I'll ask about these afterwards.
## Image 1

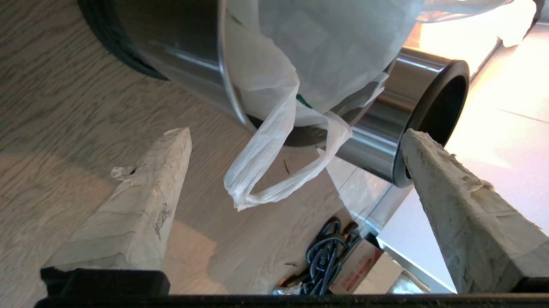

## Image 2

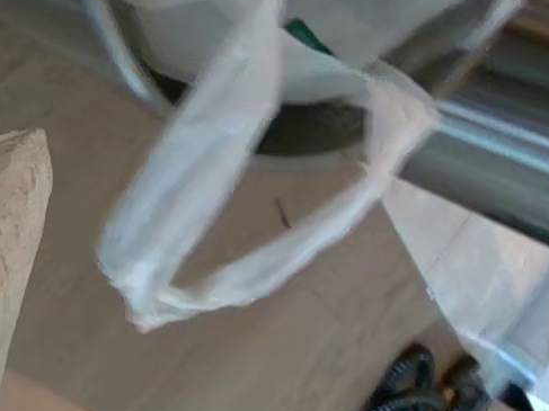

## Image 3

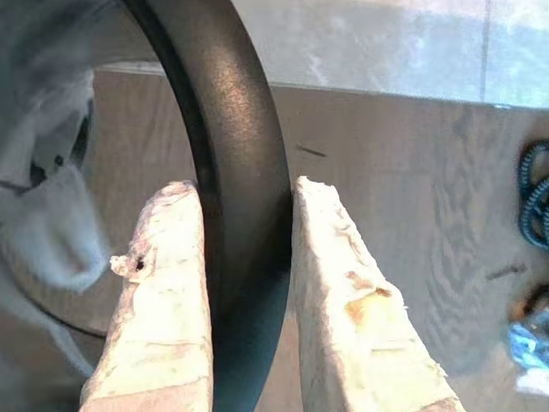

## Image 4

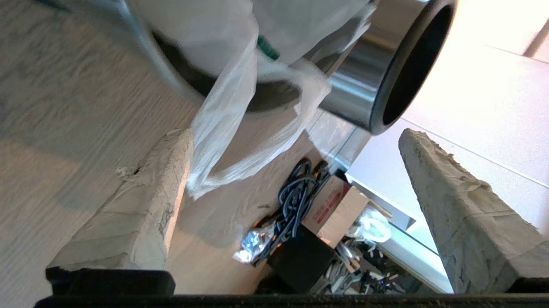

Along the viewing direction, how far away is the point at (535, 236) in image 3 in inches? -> About 42.3 inches.
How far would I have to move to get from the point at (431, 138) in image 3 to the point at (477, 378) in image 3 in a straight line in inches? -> About 18.7 inches.
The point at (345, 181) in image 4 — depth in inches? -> About 57.7 inches.
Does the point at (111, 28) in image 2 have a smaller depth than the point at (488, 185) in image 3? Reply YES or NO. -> YES.
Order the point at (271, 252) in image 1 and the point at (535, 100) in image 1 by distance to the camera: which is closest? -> The point at (271, 252) in image 1.
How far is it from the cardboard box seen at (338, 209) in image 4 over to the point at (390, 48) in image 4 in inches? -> About 45.5 inches.
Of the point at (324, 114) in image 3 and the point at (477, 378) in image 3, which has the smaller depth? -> The point at (324, 114) in image 3.
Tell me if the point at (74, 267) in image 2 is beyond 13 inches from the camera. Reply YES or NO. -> YES.
